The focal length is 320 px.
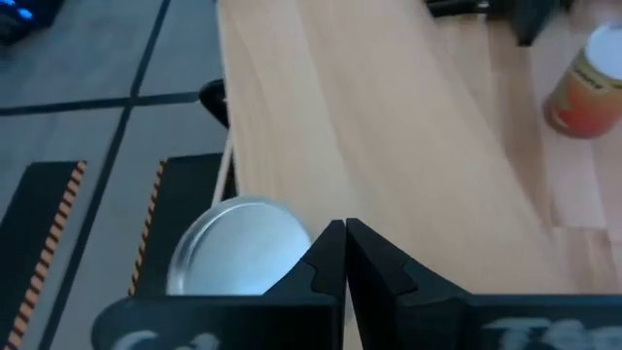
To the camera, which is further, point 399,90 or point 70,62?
point 70,62

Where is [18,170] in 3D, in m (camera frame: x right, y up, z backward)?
(-1.737, 0.044, -1.834)

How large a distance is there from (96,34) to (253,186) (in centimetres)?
249.9

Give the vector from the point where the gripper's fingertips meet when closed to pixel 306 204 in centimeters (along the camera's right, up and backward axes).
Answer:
(-1.5, 0.0, -12.0)

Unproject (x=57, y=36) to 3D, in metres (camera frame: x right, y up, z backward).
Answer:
(-1.823, 1.008, -2.217)

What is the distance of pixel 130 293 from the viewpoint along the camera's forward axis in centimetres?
133.6

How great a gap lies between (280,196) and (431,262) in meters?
0.114

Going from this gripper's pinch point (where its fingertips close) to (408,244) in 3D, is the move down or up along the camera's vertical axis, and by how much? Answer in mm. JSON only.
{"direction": "down", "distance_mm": 24}

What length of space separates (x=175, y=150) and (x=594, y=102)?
155.9 centimetres

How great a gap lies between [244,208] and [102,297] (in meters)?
1.615

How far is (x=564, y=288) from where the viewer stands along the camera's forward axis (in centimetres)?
16.6

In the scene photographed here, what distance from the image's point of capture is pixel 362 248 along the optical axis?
8.1 cm

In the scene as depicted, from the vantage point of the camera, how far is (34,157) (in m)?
1.839

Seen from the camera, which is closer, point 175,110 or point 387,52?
point 387,52

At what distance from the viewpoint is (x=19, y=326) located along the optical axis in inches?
57.24

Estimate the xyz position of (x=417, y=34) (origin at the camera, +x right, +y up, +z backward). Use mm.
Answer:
(81, 113, -246)

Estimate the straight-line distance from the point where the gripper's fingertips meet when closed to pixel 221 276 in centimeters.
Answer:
5.5

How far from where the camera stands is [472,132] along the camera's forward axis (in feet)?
0.700

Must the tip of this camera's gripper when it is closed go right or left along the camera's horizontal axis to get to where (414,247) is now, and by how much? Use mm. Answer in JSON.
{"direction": "right", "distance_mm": 54}

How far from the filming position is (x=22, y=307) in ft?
4.870

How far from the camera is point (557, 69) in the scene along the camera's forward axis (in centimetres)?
35.1

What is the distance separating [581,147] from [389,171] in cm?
24.4

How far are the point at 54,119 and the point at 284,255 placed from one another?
2410mm

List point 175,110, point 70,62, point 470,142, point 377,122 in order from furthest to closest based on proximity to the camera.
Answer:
1. point 70,62
2. point 175,110
3. point 377,122
4. point 470,142

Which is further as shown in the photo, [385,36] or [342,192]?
[385,36]

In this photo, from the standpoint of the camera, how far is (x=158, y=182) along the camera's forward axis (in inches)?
58.57

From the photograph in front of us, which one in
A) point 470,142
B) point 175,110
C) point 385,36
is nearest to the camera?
point 470,142
